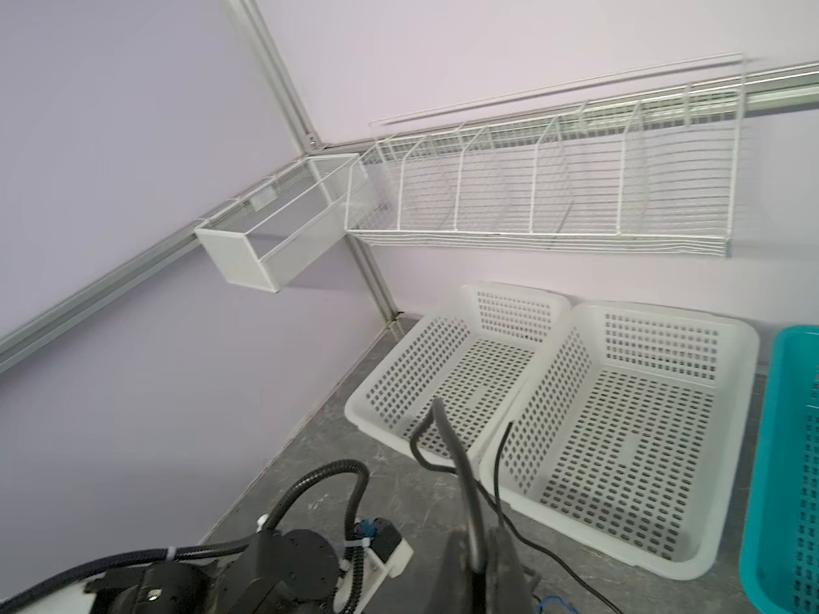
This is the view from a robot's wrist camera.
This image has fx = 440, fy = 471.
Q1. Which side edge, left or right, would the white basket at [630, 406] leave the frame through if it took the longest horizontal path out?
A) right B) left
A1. B) left

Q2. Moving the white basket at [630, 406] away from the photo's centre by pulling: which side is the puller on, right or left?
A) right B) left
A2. A) right

